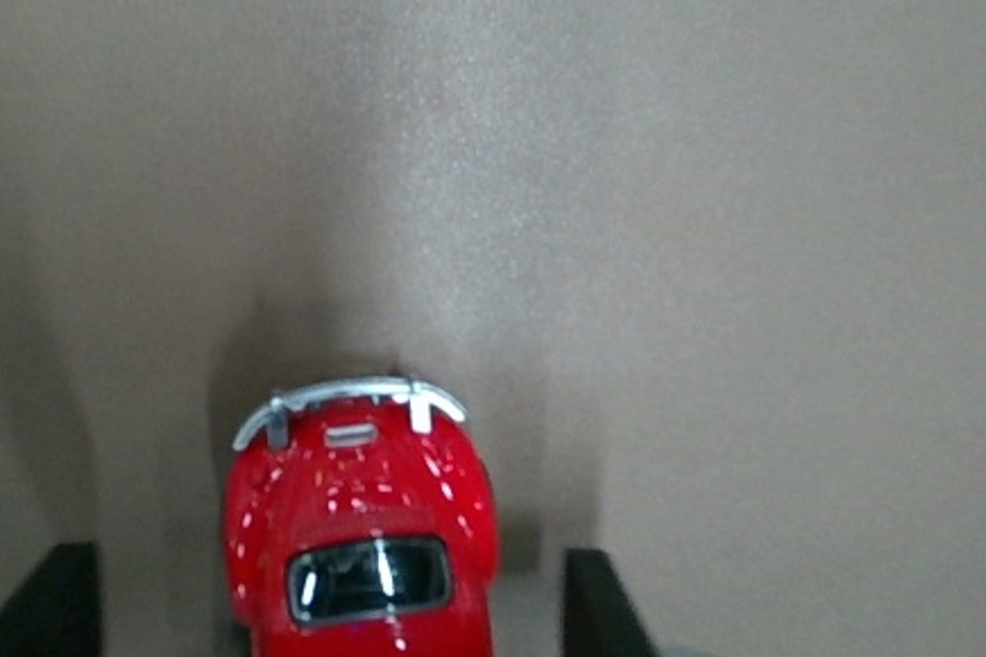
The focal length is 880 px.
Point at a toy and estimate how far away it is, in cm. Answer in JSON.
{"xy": [359, 540], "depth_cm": 12.9}
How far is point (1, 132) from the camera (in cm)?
14.4
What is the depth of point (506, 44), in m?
0.153
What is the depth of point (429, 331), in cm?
15.8
